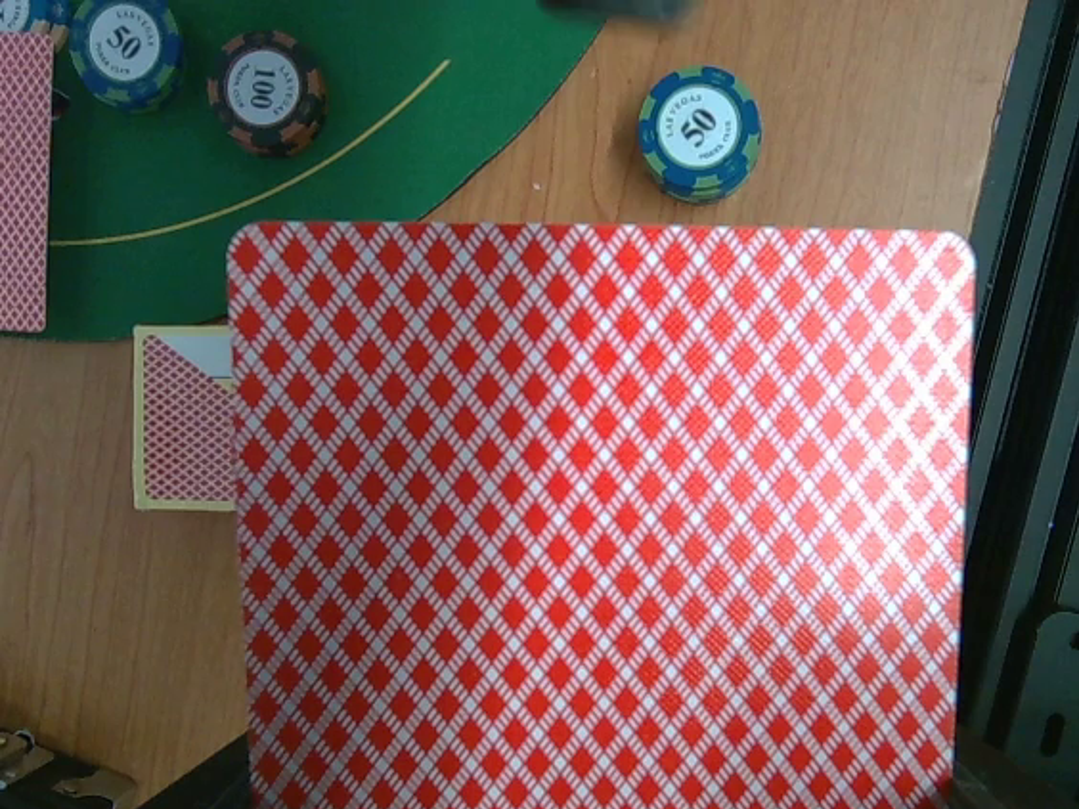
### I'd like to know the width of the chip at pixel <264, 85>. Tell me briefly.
roughly 0.043 m

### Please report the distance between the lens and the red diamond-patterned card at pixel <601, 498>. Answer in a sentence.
I'd say 0.065 m.

